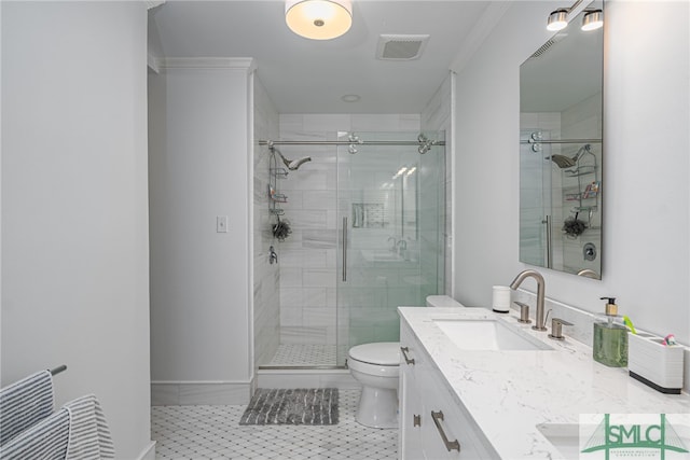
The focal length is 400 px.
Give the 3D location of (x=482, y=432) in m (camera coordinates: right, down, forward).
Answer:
(0.24, 0.36, 0.71)

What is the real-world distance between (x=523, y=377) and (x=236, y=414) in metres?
2.10

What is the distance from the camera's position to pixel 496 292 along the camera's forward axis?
174 centimetres

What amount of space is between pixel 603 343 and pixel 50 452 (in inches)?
56.2

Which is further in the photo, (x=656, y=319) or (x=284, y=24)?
(x=284, y=24)

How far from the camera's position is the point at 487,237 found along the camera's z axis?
2170 mm

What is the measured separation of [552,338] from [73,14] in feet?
6.34

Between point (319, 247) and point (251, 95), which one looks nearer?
point (251, 95)

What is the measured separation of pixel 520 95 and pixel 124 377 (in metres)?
2.07

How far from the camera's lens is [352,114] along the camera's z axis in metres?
3.96

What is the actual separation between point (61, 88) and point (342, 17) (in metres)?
1.14

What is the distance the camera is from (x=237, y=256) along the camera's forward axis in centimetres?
269

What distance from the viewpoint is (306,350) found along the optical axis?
3.73m

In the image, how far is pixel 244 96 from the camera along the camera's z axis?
8.76 ft

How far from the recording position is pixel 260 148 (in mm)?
2992

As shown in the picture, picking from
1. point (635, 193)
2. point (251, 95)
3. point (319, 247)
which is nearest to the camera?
point (635, 193)

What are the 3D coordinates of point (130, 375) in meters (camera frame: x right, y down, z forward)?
(-0.92, 0.62, 1.71)

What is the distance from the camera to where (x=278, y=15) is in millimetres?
2080

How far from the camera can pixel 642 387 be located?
0.93 meters

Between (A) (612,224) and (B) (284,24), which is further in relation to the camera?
(B) (284,24)

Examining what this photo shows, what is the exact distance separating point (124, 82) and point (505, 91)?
5.61 ft

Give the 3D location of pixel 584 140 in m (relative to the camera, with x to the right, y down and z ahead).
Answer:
(0.79, -0.30, 1.31)

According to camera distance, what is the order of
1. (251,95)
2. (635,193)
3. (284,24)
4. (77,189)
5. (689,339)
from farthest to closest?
(251,95)
(284,24)
(77,189)
(635,193)
(689,339)
